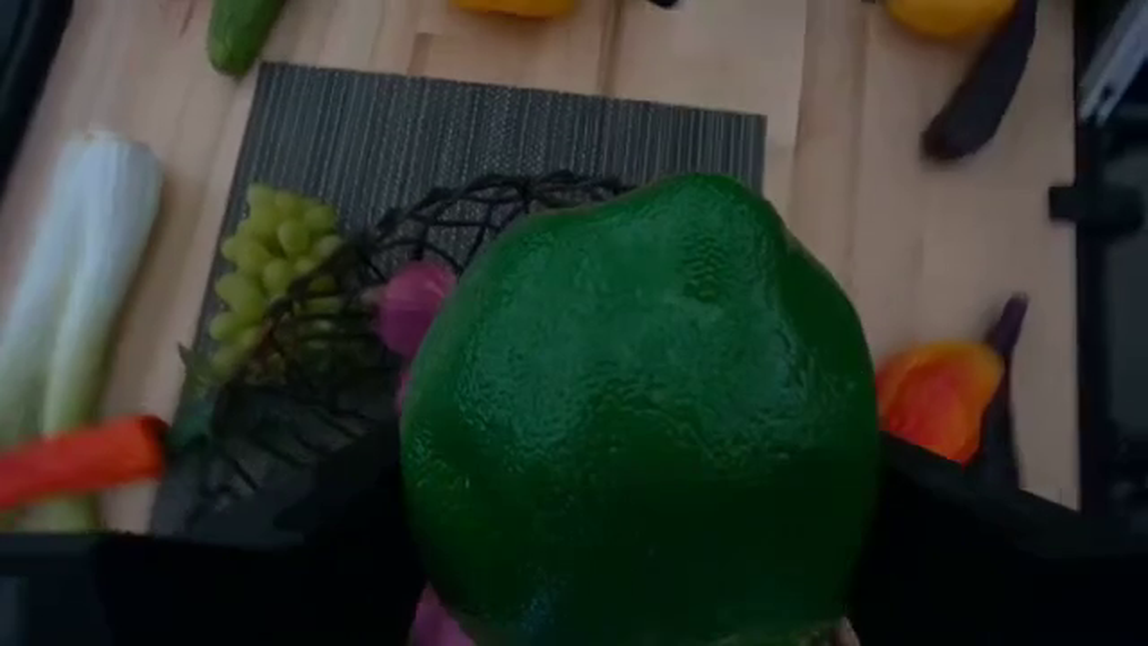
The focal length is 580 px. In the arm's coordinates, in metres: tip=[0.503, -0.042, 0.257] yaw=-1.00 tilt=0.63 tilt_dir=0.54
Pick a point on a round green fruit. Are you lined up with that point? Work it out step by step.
Round green fruit: pixel (639, 404)
Spot straight below the gripper: (632, 429)
Gap right in the picture ~ -0.004 m
Gap up in the picture ~ -0.003 m
Picture right, in the arm's axes = (cos(yaw), sin(yaw)) = (cos(-1.00), sin(-1.00)) = (0.540, -0.841)
Picture up, in the arm's axes = (-sin(yaw), cos(yaw)) = (0.841, 0.540)
Move = gap right * picture right + gap up * picture up = -0.004 * (0.540, -0.841) + (-0.003) * (0.841, 0.540) = (-0.005, 0.002) m
Target = tip + move = (0.503, -0.042) + (-0.005, 0.002) = (0.498, -0.040) m
Distance to move = sqrt((-0.005)**2 + 0.002**2) = 0.005 m
Lined up (within 0.02 m)? 0.005 < 0.02, so yes
